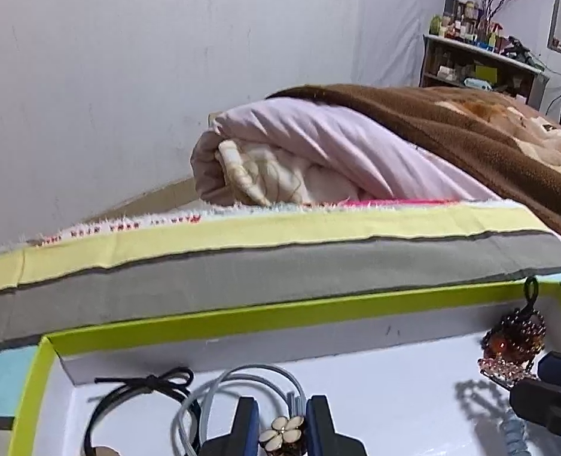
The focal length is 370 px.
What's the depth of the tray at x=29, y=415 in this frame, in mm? I'd estimate 99mm.
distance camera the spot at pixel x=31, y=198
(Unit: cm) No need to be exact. Its depth is about 90cm.
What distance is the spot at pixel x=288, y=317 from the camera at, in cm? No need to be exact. 15cm, roughly.
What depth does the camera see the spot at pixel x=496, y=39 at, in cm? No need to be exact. Close to 184cm.
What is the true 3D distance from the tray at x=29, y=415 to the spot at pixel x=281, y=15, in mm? The distance is about 1451mm.
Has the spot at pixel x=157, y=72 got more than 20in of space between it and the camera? yes
